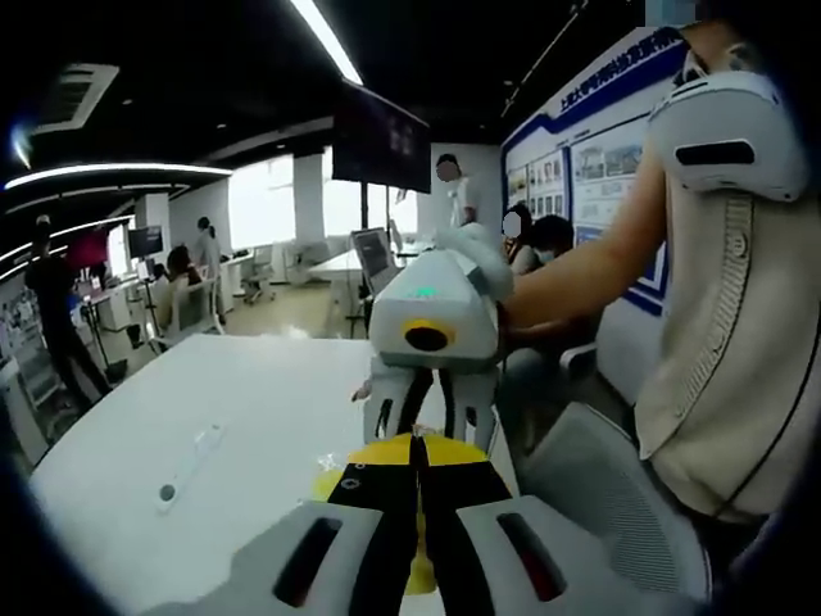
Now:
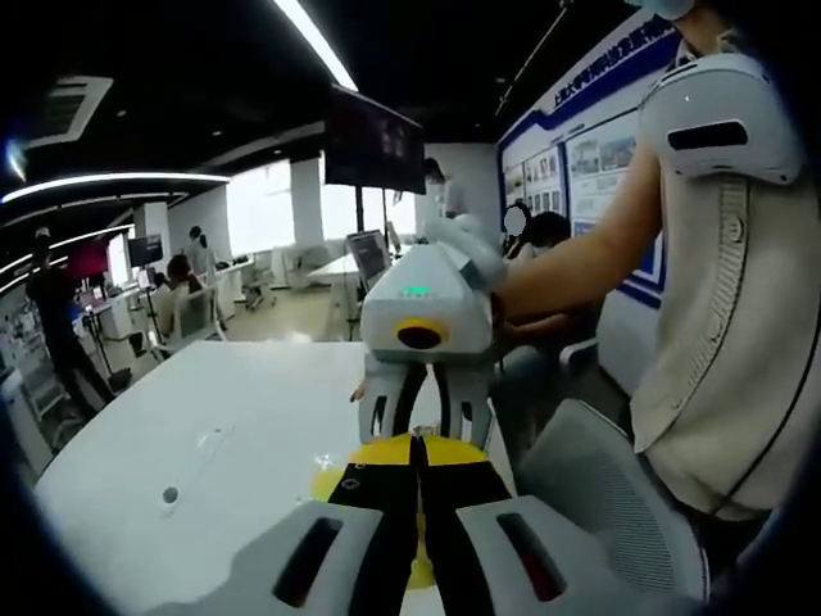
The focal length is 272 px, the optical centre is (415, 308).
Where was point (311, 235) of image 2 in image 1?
[312, 231]
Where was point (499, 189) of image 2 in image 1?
[502, 191]
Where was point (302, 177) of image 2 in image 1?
[304, 173]
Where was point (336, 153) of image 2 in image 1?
[344, 149]
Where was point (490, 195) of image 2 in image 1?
[493, 197]
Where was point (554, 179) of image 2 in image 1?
[558, 182]
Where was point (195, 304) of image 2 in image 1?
[194, 297]
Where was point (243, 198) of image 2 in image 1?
[245, 191]
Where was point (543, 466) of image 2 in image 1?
[547, 468]
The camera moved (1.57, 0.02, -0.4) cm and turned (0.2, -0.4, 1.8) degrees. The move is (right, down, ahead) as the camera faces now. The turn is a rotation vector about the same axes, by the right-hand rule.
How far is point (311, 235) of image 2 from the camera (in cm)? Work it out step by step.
In image 1: (312, 231)
Lens distortion: too large to triangulate
Depth ≈ 458.3 cm
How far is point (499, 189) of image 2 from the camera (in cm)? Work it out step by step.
In image 1: (502, 191)
Lens distortion: too large to triangulate
Depth ≈ 414.0 cm
